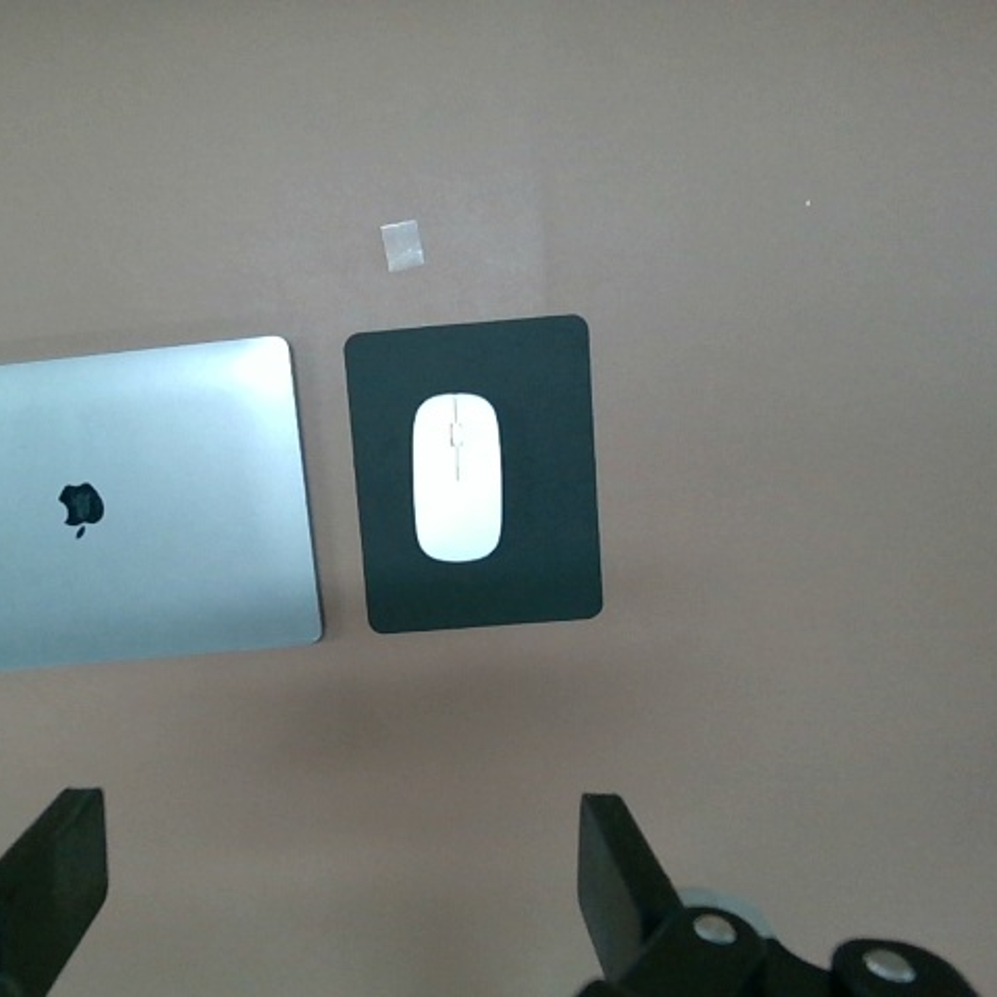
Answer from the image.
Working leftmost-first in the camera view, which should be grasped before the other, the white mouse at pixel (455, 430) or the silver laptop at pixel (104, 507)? the silver laptop
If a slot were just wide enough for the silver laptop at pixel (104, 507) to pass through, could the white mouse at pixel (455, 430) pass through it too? yes
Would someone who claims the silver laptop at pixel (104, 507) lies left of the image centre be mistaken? no
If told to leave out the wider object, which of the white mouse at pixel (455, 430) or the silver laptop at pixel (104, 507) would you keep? the white mouse
